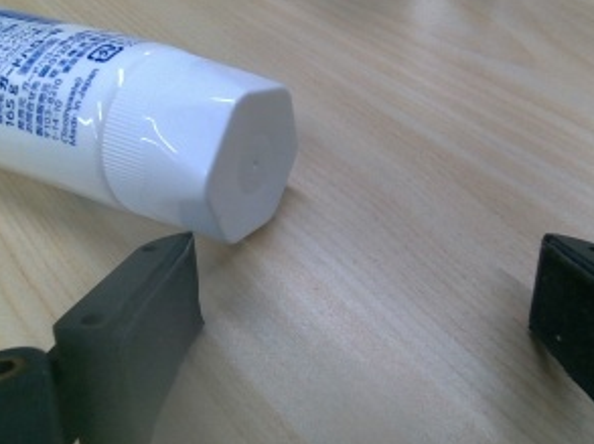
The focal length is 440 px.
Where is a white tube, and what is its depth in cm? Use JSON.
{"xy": [86, 106], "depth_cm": 8.6}
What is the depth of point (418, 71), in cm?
14.3
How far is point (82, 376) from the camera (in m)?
0.061
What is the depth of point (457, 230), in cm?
11.6
